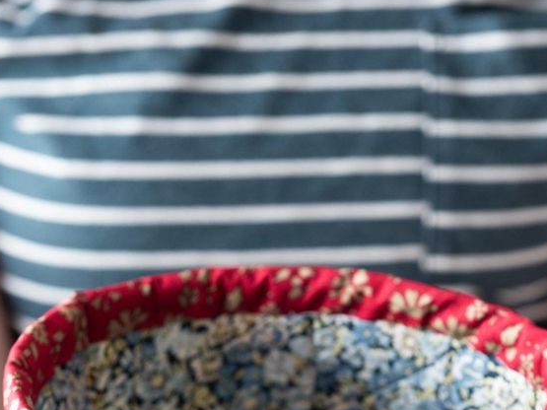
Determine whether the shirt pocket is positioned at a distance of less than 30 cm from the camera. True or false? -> false
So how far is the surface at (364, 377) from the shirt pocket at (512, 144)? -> approximately 12.9 cm
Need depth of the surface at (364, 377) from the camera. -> approximately 66.4 cm
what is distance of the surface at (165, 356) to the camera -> approximately 64.7 cm
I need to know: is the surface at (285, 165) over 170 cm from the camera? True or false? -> false
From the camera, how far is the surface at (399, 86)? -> approximately 69.4 cm
